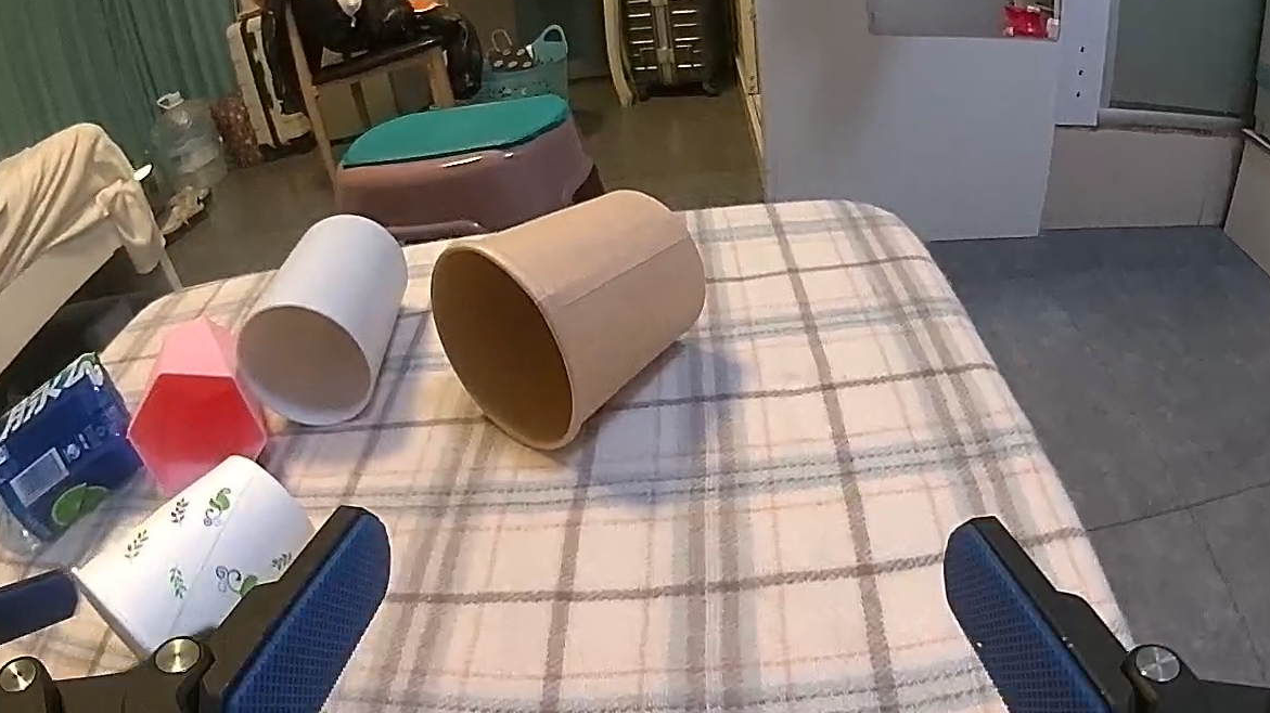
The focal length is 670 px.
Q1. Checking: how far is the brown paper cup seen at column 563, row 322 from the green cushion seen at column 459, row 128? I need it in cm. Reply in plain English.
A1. The real-world distance between the brown paper cup seen at column 563, row 322 and the green cushion seen at column 459, row 128 is approximately 66.7cm.

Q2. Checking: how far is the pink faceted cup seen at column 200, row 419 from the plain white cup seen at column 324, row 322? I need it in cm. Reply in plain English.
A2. The real-world distance between the pink faceted cup seen at column 200, row 419 and the plain white cup seen at column 324, row 322 is approximately 7.7cm.

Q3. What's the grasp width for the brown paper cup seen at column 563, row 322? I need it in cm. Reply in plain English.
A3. The physical width of the brown paper cup seen at column 563, row 322 comes out to 7.6cm.

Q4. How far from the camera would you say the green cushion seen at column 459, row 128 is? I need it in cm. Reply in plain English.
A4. The range from the camera to the green cushion seen at column 459, row 128 is 79.8cm.

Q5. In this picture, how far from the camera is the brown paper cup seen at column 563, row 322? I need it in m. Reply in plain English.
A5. In camera coordinates, the brown paper cup seen at column 563, row 322 has a depth of 0.223m.

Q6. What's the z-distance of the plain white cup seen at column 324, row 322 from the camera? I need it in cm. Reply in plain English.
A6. The estimated depth of the plain white cup seen at column 324, row 322 from the camera is 26.4cm.

